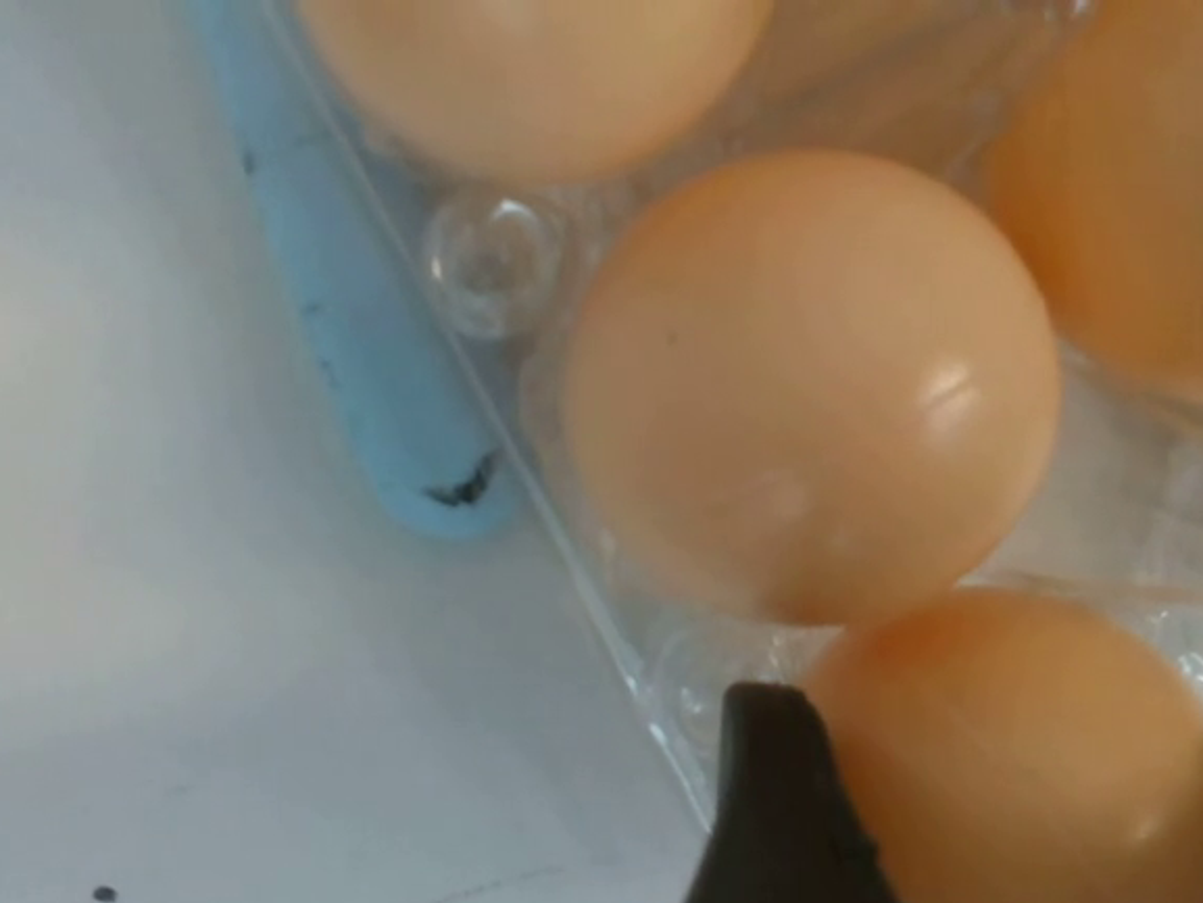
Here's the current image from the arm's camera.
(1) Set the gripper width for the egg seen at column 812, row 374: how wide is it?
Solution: 4.3 centimetres
